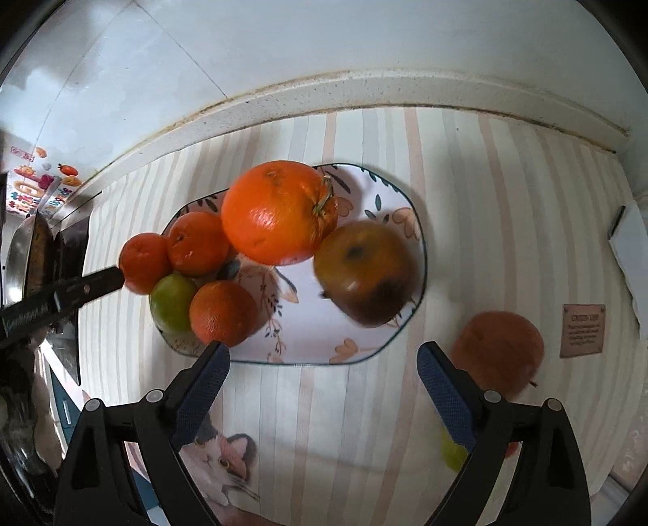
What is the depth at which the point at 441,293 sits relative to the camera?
181 mm

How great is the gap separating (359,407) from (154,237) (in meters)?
0.242

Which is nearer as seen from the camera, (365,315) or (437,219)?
(365,315)

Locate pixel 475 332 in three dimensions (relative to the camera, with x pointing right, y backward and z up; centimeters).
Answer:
(9.7, -13.5, -3.6)

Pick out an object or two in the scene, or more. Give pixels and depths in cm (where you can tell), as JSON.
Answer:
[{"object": "brownish apple", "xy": [366, 274], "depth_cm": 12.6}, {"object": "small brown sign", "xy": [581, 329]}, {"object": "green fruit", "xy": [172, 301], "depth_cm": 18.1}, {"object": "reddish fruit", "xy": [497, 352], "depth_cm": 11.6}, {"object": "blurred orange", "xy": [144, 262], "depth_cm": 18.9}, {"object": "floral plate", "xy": [389, 202], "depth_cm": 18.1}]

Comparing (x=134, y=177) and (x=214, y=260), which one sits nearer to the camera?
(x=214, y=260)

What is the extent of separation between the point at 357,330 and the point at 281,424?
11.6 cm

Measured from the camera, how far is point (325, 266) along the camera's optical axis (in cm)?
13.9

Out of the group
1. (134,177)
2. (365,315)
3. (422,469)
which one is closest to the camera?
(365,315)

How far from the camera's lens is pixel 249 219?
0.145m

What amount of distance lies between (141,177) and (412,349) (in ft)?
1.528

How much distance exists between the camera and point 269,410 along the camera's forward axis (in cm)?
20.3

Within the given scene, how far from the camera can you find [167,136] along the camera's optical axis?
266 mm

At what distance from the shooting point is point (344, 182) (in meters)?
0.197

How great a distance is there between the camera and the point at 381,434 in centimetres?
17.4

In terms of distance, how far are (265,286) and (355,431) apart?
0.148 m

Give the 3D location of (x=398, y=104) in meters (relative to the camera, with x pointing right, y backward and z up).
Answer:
(0.082, -0.216, 0.184)

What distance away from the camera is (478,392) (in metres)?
0.069
